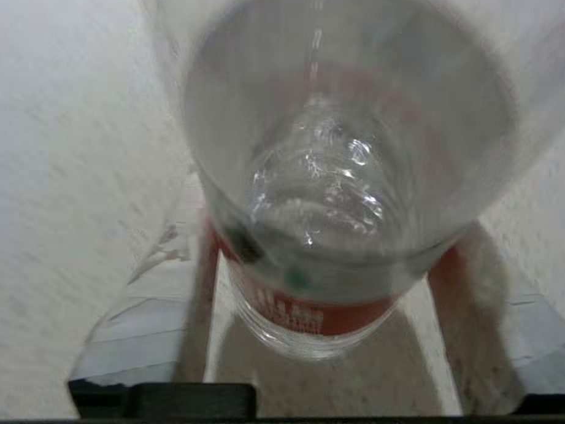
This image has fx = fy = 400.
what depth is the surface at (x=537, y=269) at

The depth is 0.171 metres.

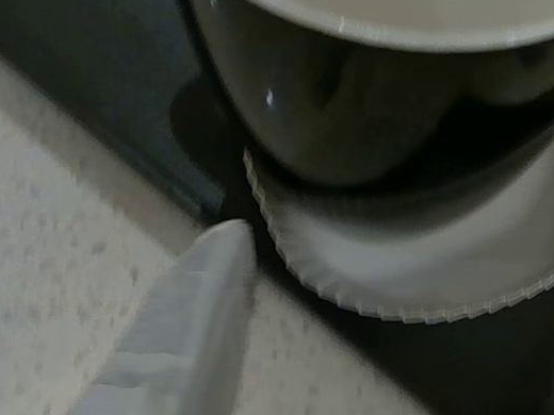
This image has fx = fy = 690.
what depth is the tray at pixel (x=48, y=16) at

The depth is 0.244 metres.

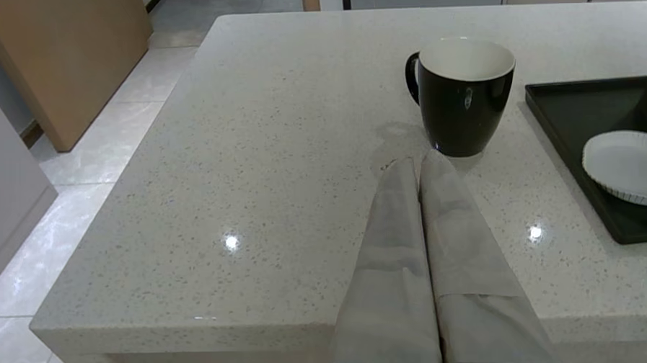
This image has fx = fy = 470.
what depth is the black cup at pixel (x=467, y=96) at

The depth is 0.409 metres.

